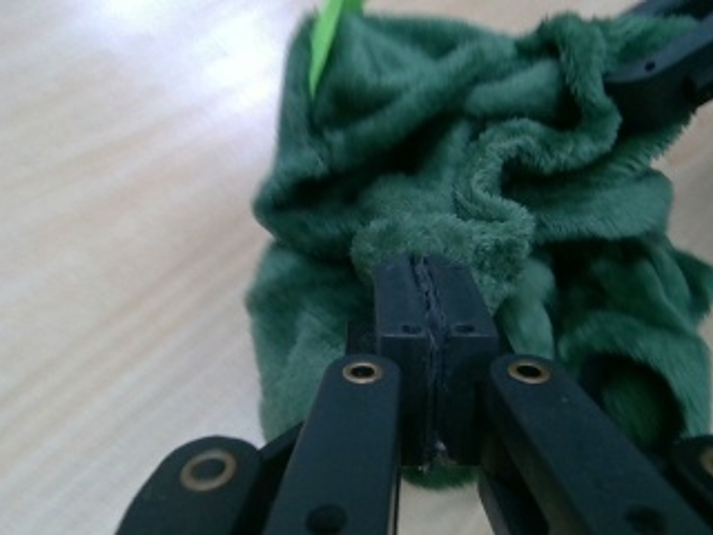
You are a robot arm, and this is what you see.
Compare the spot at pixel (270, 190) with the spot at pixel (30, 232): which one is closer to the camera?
the spot at pixel (270, 190)
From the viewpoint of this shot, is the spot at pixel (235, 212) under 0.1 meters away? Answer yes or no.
no
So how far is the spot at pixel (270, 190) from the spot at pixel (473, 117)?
around 0.063 meters
